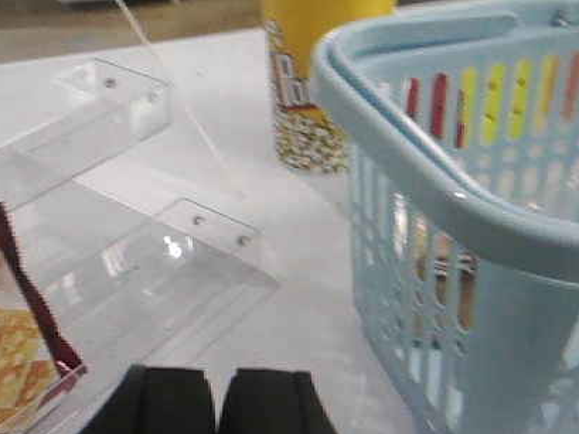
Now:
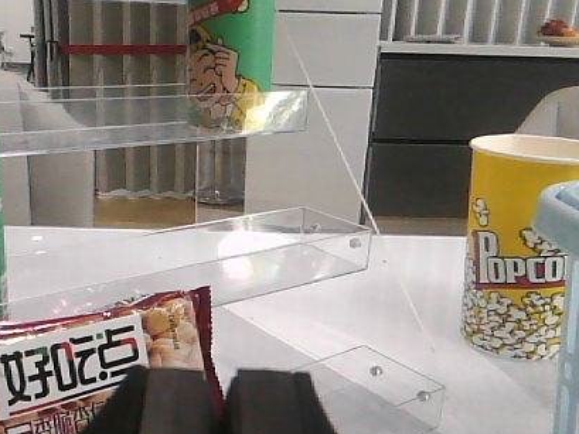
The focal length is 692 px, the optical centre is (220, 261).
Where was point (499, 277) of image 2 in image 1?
[300, 99]
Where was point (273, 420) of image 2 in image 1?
on the gripper
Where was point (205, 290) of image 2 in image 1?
out of view
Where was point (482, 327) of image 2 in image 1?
[291, 147]
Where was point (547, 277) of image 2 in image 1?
hidden
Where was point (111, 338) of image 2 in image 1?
out of view
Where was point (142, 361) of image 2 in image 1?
out of view
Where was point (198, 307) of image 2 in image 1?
out of view
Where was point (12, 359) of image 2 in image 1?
out of view
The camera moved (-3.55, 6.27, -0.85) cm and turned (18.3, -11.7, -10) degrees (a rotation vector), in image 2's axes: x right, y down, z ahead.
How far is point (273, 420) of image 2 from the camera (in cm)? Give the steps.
Match in image 1: it moves with the camera, so can't triangulate
Depth by eye: about 9.8 cm
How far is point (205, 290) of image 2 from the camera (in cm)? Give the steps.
Match in image 1: out of view, so can't triangulate
Depth by eye: about 39.3 cm
